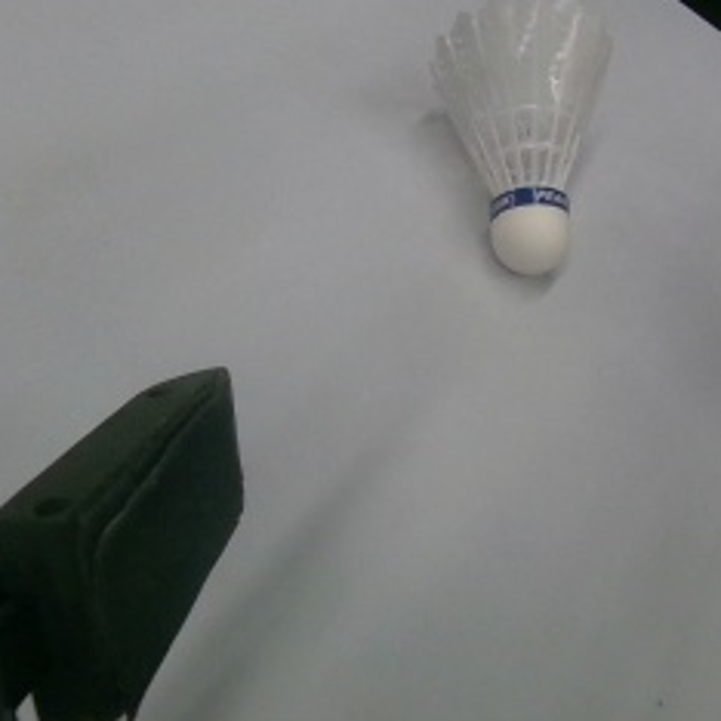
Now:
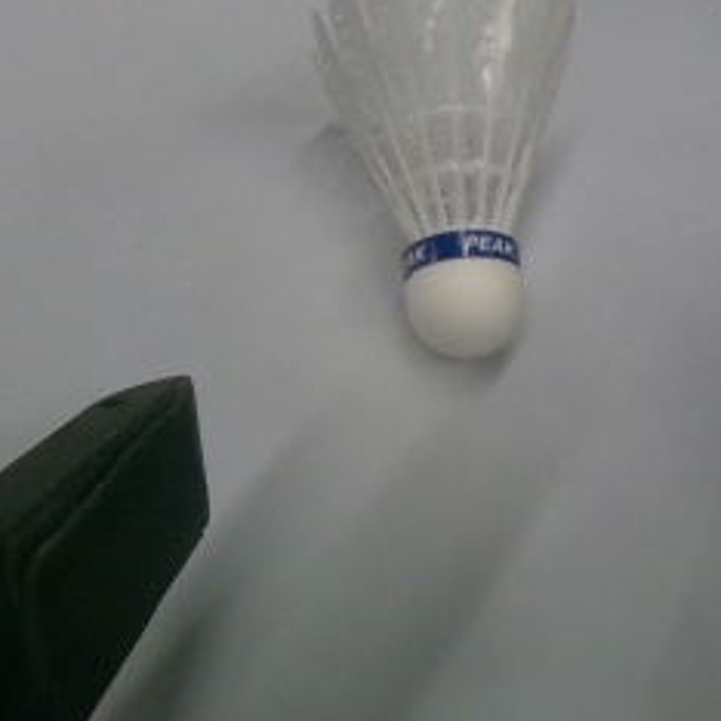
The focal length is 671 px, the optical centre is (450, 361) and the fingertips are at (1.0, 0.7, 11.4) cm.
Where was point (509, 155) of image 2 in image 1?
[566, 140]
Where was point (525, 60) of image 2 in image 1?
[581, 77]
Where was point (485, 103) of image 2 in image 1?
[553, 104]
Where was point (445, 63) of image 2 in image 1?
[530, 76]
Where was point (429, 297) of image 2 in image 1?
[509, 230]
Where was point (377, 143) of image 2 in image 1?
[478, 127]
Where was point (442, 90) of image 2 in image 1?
[526, 95]
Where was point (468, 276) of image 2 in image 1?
[537, 217]
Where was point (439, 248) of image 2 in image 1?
[517, 197]
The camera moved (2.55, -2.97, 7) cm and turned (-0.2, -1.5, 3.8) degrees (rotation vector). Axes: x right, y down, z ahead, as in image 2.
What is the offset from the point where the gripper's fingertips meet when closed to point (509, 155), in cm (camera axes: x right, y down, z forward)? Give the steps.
Same point in image 1: (566, 140)
Lens distortion: small
Without the rotation = (566, 140) rotated by (0.2, 1.5, -3.8) degrees = (569, 129)
Disparity in x = 569 - 509 = 60 px
Pixels from centre = 569 - 450 = 119 px
Depth = (focal length * move right - pixels from centre * move ahead) / disparity = (671 * 2.55 - 119 * 7) / 60 = (1711.05 - 833) / 60 = 878.05 / 60 = 14.6 cm
Right of the camera = (x - centre x) * depth / focal length = (509 - 450) * 14.6 / 671 = 1.3 cm
Down from the camera = (y - centre y) * depth / focal length = (155 - 361) * 14.6 / 671 = -4.5 cm
Offset = (right, down, depth) - fingertips = (1.3, -4.5, 14.6) - (1.0, 0.7, 11.4) = (0.3, -5.2, 3.2) cm
Between the fingers? no
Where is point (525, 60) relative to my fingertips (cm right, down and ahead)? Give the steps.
Same point in image 1: (581, 77)
Lens distortion: small
Without the rotation = (581, 77) rotated by (0.2, 1.5, -3.8) degrees = (580, 64)
Disparity in x = 580 - 525 = 55 px
Pixels from centre = 580 - 450 = 130 px
Depth = (focal length * move right - pixels from centre * move ahead) / disparity = (671 * 2.55 - 130 * 7) / 55 = (1711.05 - 910) / 55 = 801.05 / 55 = 14.6 cm
Right of the camera = (x - centre x) * depth / focal length = (525 - 450) * 14.6 / 671 = 1.6 cm
Down from the camera = (y - centre y) * depth / focal length = (60 - 361) * 14.6 / 671 = -6.5 cm
Offset = (right, down, depth) - fingertips = (1.6, -6.5, 14.6) - (1.0, 0.7, 11.4) = (0.6, -7.2, 3.2) cm
Between the fingers? no
